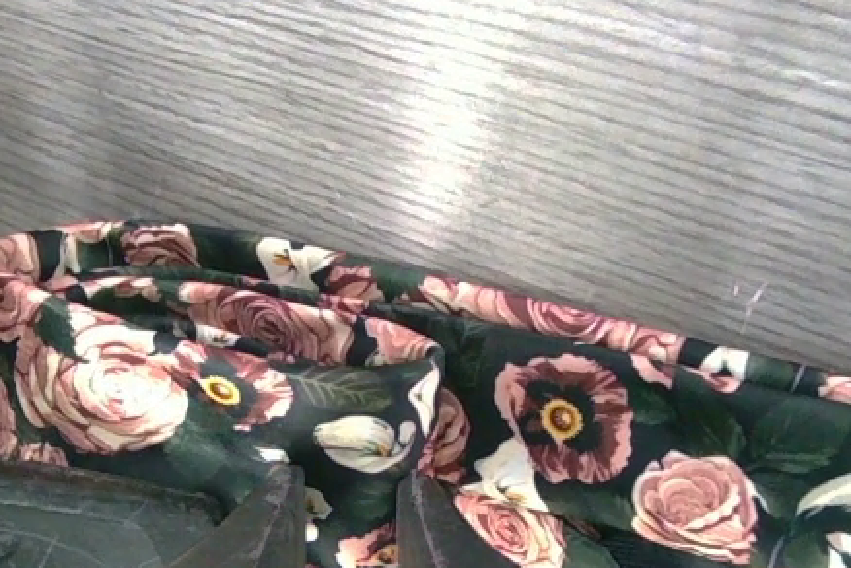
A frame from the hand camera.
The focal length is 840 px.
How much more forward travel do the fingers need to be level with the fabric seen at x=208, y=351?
Approximately 1.0 cm.
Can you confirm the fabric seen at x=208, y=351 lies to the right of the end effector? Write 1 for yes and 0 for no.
0
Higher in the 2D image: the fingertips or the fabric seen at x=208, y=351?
The fabric seen at x=208, y=351.
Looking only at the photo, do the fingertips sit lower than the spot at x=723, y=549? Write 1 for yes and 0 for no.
0.
